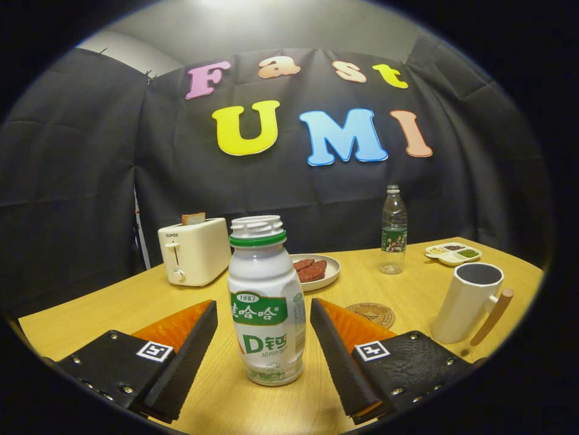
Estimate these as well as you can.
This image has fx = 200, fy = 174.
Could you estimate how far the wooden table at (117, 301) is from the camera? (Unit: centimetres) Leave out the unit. 29.2
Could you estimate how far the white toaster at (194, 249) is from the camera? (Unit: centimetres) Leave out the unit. 39.4
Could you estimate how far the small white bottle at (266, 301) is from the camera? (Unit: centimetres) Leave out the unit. 11.3
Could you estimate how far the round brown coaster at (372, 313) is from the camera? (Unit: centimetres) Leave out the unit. 27.0
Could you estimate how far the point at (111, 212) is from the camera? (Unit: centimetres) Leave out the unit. 63.7
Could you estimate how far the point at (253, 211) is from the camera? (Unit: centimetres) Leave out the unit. 80.2
